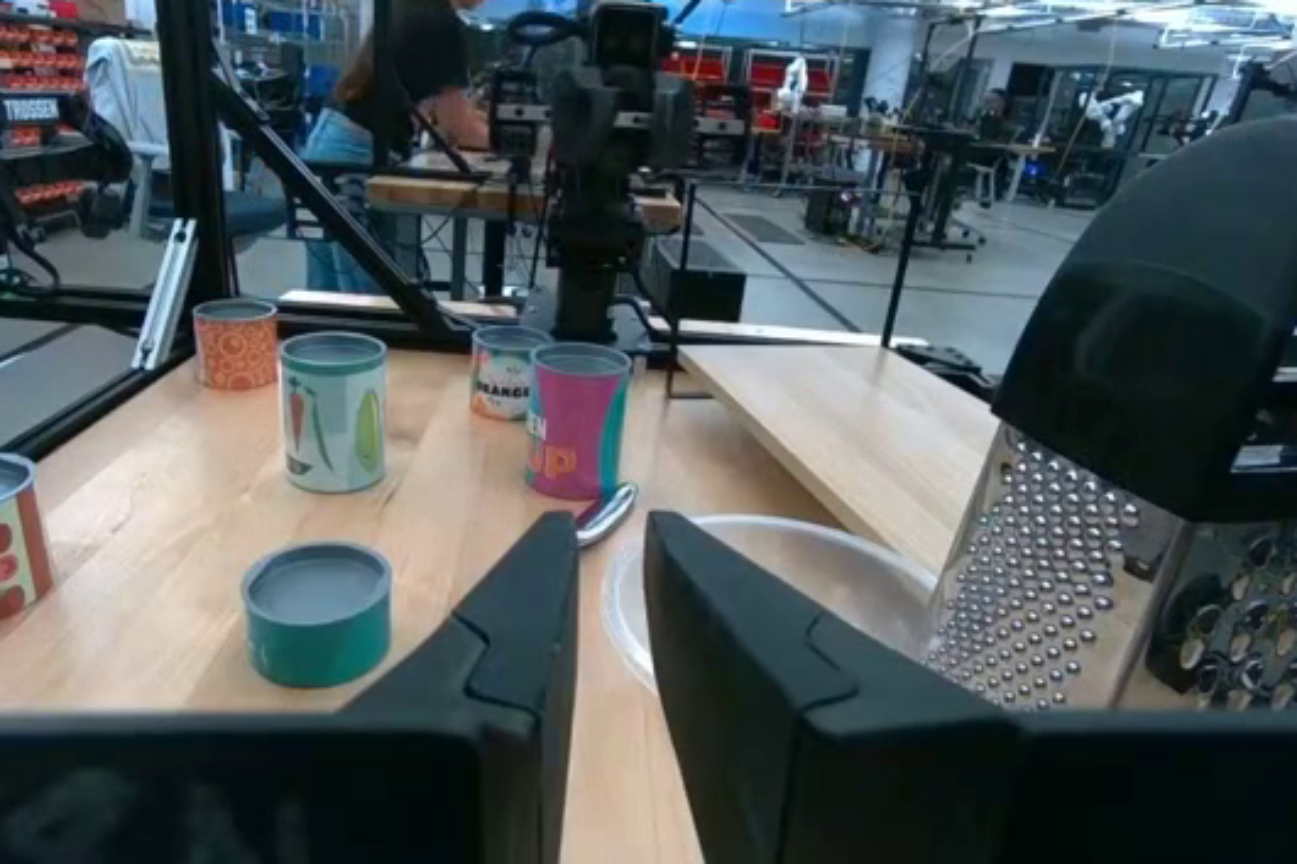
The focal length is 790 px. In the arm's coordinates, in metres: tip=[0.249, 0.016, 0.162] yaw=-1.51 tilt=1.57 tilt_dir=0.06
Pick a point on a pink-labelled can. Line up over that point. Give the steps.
Pink-labelled can: pixel (576, 419)
Spot straight below the gripper: below the image
Offset right in the image ≈ 0.016 m
Offset up in the image ≈ 0.356 m
Image right, in the arm's axes = (cos(yaw), sin(yaw)) = (cos(-1.51), sin(-1.51)) = (0.061, -0.998)
Image up, in the arm's axes = (-sin(yaw), cos(yaw)) = (0.998, 0.061)
Move = offset right × image right + offset up × image up = 0.016 × (0.061, -0.998) + 0.356 × (0.998, 0.061) = (0.356, 0.006) m
Target = tip + move = (0.249, 0.016) + (0.356, 0.006) = (0.605, 0.022) m
Distance to move = √(0.356² + 0.006²) = 0.356 m
Lined up before moving (within 0.02 m)? 0.356 ≥ 0.02, so no
